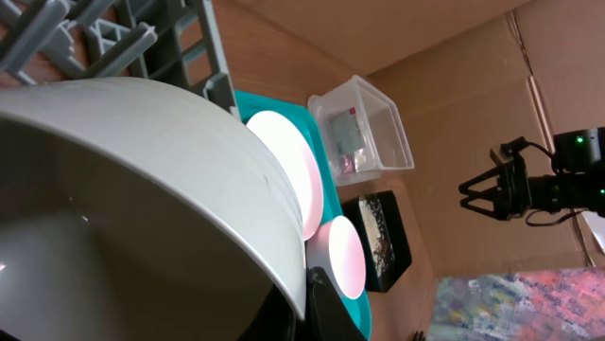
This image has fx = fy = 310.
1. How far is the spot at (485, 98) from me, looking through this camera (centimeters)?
98.7
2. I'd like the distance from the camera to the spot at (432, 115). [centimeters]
107.2
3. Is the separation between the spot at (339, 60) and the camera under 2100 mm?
yes
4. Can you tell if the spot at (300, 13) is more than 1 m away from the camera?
no
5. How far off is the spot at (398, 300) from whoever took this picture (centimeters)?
73.0
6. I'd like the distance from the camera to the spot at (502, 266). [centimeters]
103.2
